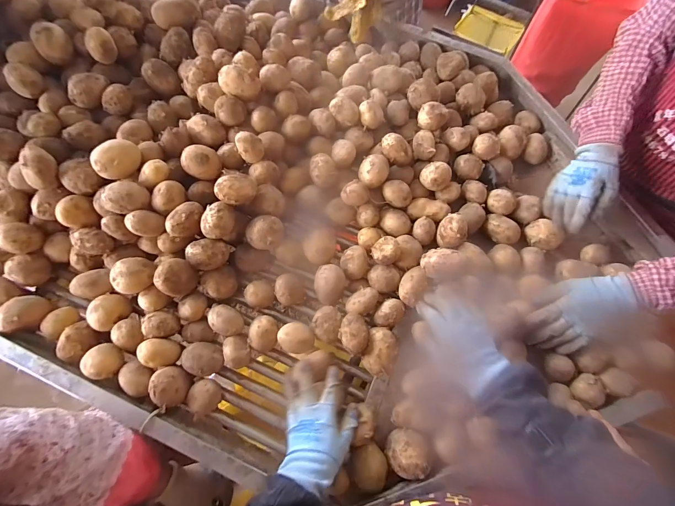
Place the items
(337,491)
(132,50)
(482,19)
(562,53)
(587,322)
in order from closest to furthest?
1. (337,491)
2. (587,322)
3. (132,50)
4. (482,19)
5. (562,53)

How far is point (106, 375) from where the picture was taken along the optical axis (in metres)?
0.494

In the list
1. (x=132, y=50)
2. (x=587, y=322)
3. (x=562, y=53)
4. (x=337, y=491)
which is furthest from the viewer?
(x=562, y=53)

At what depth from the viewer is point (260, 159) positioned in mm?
576

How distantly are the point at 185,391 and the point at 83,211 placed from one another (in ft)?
1.150

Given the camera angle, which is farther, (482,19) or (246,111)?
(482,19)

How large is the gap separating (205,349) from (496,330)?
20.02 inches

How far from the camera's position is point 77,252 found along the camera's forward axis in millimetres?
547

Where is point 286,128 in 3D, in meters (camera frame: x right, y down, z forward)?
(-0.098, -0.239, 0.606)

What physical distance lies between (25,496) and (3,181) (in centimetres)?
51.4

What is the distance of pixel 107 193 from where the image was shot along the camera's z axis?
50.6 centimetres

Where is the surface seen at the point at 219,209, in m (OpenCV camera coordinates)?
(-0.195, -0.073, 0.522)

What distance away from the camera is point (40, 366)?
0.490m

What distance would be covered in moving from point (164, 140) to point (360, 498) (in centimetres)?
67.1

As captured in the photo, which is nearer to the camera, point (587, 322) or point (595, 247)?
point (587, 322)

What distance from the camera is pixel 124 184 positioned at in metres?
0.516

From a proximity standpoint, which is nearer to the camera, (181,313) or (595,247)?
(181,313)

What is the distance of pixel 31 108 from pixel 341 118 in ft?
1.968

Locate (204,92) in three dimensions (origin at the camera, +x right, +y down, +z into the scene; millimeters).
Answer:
(-253, -305, 597)

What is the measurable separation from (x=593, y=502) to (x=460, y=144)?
0.586 meters

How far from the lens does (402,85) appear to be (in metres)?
0.710

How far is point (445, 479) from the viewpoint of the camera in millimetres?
462

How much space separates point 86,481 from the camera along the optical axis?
397 millimetres
